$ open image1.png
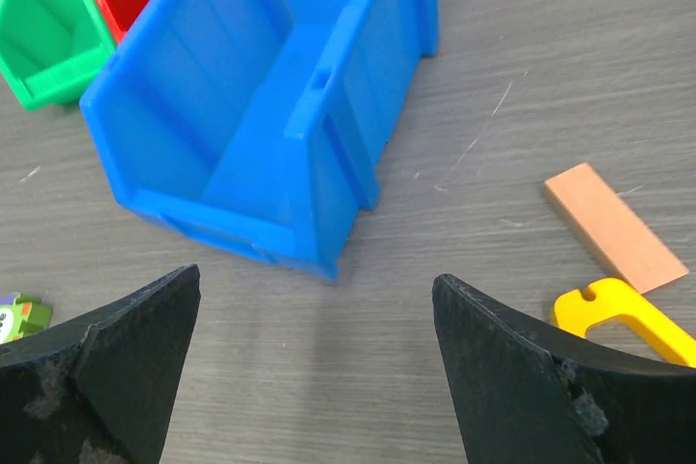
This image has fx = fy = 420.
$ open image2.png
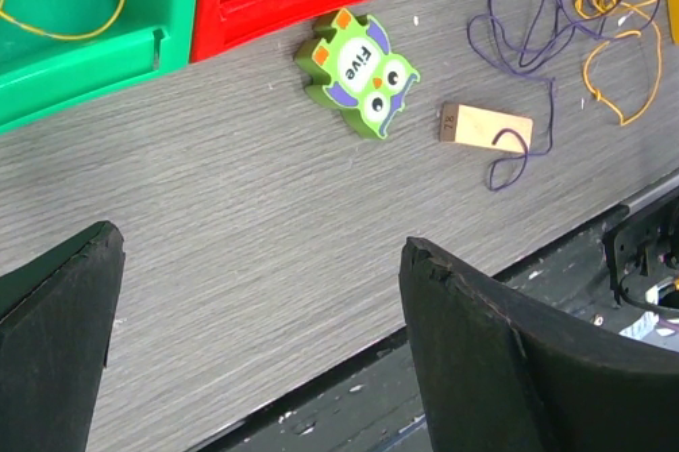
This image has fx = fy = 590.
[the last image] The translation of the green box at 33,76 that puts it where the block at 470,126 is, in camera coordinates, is 8.6 inches right, 0.3 inches down and 6.3 inches forward.
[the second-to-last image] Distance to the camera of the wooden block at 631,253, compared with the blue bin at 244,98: closer.
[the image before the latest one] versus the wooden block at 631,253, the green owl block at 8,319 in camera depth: farther
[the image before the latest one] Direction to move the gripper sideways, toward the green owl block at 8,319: left.
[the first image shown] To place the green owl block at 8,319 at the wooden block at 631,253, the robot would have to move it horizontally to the right in the image.
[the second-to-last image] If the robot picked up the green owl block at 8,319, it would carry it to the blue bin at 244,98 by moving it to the right in the frame.
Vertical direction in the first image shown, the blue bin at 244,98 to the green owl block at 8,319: down.
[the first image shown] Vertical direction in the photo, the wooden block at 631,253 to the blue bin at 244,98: up.
